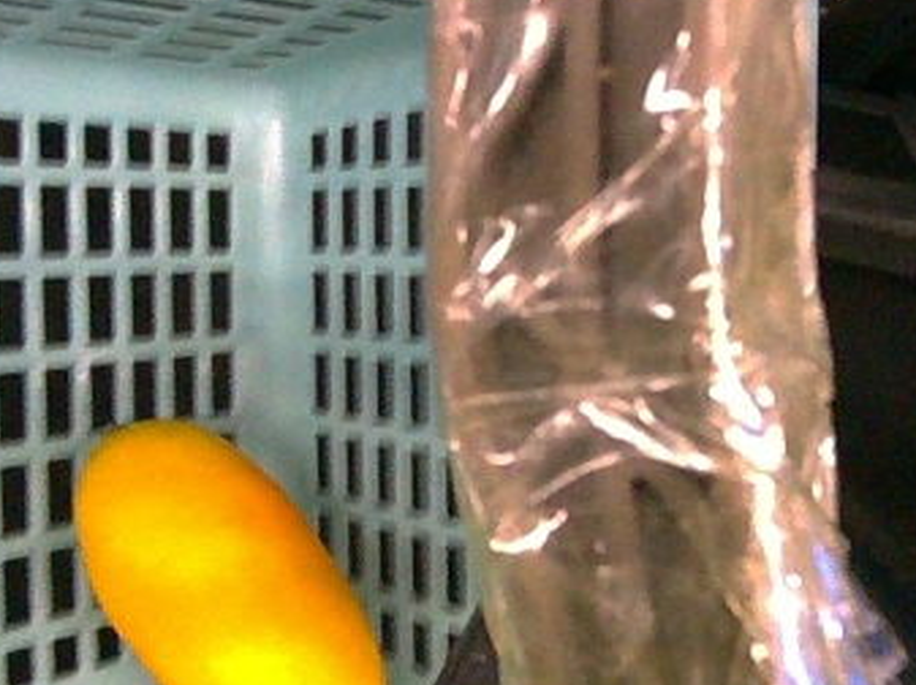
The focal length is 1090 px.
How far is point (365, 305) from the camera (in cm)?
33.5
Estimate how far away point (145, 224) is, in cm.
34.5
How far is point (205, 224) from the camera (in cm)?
35.4
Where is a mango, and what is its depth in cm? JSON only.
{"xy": [229, 610], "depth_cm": 27.8}
